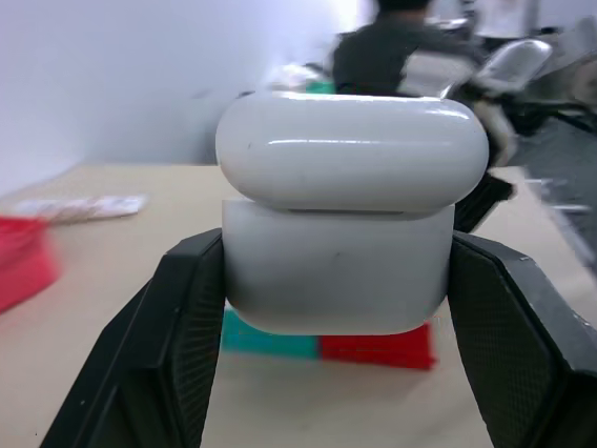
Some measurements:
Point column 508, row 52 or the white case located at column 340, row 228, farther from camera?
I think point column 508, row 52.
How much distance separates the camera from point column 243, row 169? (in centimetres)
Somewhere near 8.0 centimetres.
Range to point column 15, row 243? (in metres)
Maybe 0.360 metres.
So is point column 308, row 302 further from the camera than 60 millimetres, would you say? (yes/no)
Yes
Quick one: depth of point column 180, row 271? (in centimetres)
Somewhere near 7.7 centimetres.
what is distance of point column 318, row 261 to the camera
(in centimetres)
Looks like 8.7 centimetres.
